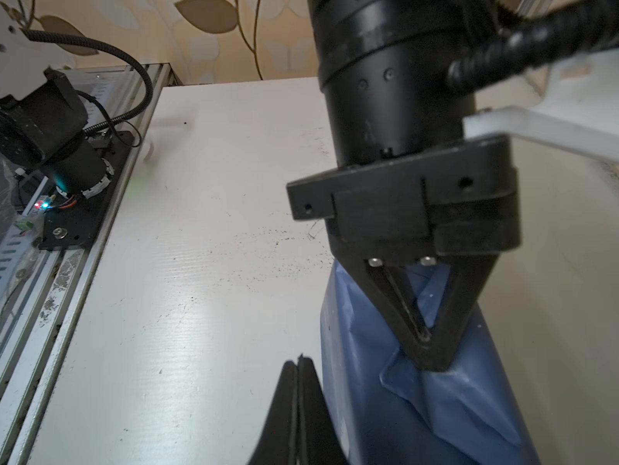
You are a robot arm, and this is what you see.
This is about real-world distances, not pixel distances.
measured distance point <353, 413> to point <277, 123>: 41.7 cm.
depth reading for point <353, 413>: 13.2 cm.
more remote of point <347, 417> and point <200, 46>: Point <200, 46>.
